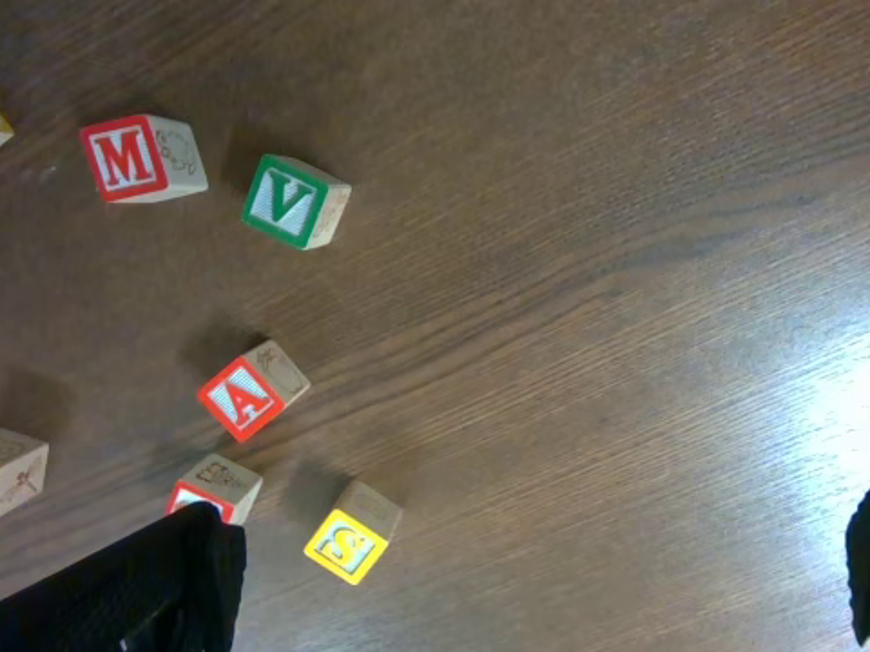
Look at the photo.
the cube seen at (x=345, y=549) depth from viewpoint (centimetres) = 27.6
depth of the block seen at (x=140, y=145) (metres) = 0.236
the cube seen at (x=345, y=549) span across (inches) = 1.2
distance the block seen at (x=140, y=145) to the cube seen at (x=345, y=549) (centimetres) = 19.7
